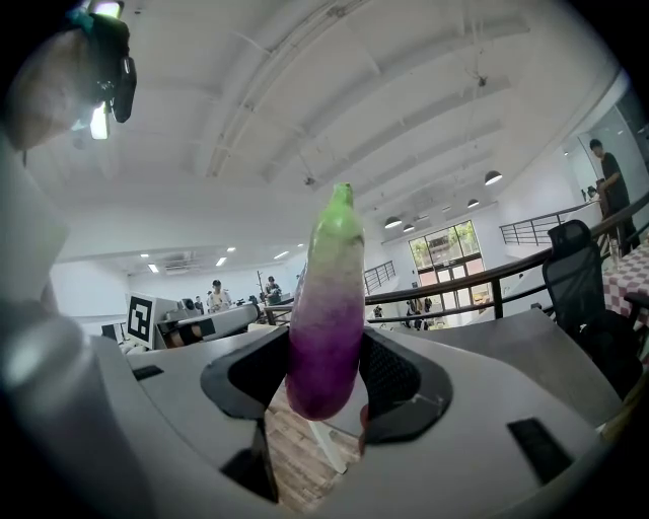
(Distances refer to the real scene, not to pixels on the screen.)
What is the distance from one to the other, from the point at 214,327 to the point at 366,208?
652.9 cm

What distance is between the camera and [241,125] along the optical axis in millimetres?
1572

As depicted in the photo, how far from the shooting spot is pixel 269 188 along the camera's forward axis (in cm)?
335.2

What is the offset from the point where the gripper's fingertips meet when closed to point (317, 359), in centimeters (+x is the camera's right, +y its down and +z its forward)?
(0.0, 3.7, 0.8)

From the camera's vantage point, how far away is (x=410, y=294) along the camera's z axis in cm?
108.8

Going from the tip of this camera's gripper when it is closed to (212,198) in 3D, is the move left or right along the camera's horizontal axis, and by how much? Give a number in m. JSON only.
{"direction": "left", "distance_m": 2.082}

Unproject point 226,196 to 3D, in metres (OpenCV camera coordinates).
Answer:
(-1.935, -1.116, 2.564)

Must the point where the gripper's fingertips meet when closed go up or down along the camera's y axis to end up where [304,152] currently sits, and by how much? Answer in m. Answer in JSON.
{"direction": "up", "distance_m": 2.210}

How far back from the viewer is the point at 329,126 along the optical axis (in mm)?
2150

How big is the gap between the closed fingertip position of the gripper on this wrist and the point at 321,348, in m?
0.03

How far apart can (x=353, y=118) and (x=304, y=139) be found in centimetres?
101.6

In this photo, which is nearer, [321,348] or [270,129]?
[321,348]

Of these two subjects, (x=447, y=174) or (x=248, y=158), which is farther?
(x=447, y=174)

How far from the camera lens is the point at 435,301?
7.06m

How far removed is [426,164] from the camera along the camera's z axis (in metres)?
3.90

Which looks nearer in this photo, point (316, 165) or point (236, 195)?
point (236, 195)

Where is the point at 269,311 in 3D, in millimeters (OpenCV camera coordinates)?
(-998, 1020, 2490)

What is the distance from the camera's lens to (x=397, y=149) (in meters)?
3.33

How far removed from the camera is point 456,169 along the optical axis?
3.99 meters

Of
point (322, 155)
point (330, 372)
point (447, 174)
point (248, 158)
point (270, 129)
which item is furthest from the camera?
point (447, 174)

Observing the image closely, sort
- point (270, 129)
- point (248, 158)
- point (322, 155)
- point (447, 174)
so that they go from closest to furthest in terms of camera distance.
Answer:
point (270, 129) → point (248, 158) → point (322, 155) → point (447, 174)

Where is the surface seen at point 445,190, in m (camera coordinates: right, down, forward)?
(5.288, -2.815, 5.476)

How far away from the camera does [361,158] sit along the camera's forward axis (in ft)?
10.85

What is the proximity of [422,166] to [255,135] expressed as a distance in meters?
4.73

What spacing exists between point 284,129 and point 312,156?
1.05 m

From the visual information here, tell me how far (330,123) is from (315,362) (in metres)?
2.99

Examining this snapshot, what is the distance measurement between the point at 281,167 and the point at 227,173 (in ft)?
3.66
